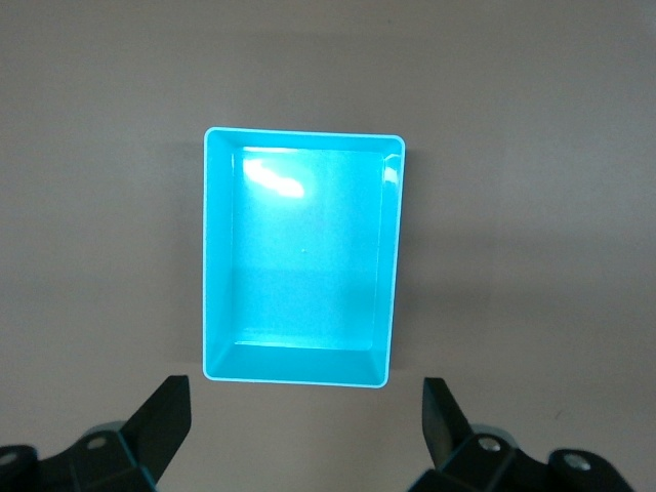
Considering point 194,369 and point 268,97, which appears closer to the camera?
point 268,97

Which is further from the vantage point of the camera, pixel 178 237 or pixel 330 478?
pixel 330 478

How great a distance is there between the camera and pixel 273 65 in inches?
21.87

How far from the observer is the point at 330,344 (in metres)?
0.615

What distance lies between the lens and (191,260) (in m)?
0.595

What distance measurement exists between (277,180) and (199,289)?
0.202 meters

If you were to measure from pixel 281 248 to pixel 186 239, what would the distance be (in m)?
0.143

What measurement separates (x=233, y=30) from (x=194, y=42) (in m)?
0.057

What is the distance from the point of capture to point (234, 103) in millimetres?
563

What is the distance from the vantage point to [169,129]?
0.568 m

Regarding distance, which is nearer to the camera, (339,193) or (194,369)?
(339,193)

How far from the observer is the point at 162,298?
0.603m

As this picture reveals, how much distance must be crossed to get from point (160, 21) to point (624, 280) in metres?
0.777

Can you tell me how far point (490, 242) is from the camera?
0.592 meters

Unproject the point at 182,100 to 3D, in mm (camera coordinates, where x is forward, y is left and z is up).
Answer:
(562, 211, 213)

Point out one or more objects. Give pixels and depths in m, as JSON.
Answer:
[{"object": "blue container", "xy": [302, 257], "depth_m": 0.595}]

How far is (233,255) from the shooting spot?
1.946 ft

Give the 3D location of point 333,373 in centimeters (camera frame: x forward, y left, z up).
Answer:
(54.8, -0.3, -17.0)
